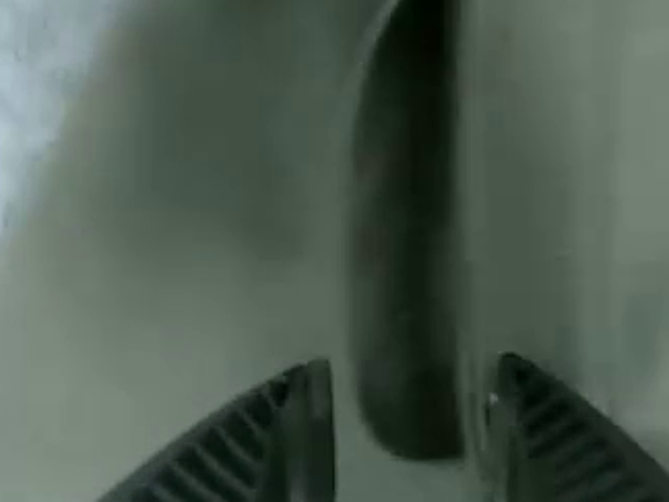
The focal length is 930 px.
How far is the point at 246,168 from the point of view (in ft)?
0.495

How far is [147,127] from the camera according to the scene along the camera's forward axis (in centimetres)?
15.4

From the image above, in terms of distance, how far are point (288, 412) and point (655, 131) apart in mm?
66

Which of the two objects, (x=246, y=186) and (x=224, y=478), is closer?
(x=224, y=478)

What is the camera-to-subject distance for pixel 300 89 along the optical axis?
14.4 centimetres

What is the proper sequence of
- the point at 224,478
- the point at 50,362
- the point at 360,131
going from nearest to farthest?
the point at 224,478 → the point at 360,131 → the point at 50,362

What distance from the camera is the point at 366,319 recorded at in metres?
0.142

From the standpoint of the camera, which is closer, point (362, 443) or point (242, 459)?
point (242, 459)

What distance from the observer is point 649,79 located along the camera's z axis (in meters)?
0.131

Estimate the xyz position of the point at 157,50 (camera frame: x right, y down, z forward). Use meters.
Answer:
(-0.029, -0.032, 0.152)

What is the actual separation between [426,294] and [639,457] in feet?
0.144

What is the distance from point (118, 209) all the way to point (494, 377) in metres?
0.068

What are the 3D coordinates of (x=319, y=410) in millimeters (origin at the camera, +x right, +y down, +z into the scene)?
(-2, 21, 127)

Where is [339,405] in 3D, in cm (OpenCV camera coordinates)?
(0.1, 2.4, 14.5)

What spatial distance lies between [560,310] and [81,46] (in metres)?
0.088

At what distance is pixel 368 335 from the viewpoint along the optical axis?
0.143 m

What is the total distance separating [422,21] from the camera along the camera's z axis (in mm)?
135

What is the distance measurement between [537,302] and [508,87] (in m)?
0.032

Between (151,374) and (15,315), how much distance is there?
0.091 ft

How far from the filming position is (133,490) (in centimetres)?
10.4

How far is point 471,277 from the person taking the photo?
0.138 m

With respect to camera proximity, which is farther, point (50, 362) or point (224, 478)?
point (50, 362)

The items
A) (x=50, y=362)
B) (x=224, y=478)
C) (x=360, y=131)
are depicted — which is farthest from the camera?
(x=50, y=362)
